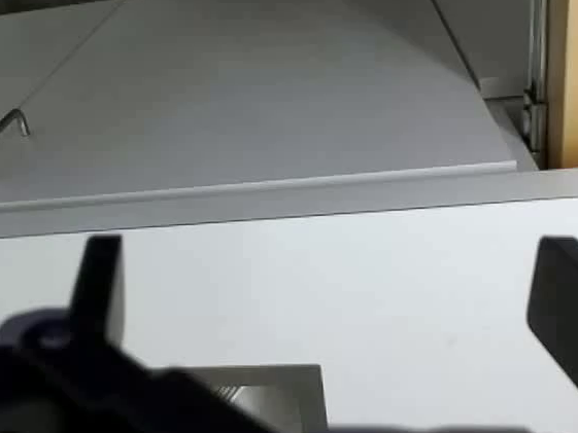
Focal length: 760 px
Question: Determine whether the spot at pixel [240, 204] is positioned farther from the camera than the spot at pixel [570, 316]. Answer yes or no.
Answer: Yes.

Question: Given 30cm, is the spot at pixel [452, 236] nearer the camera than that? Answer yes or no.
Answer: No.

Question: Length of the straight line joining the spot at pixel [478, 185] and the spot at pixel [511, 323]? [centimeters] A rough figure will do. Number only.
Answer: 10

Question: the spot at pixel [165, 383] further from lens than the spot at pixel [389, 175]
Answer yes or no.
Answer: No.

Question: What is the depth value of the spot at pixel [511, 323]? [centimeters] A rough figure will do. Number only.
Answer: 53

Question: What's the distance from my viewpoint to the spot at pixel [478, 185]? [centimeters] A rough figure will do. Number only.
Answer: 50

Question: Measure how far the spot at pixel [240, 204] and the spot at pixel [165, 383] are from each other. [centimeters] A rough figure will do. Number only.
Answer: 42

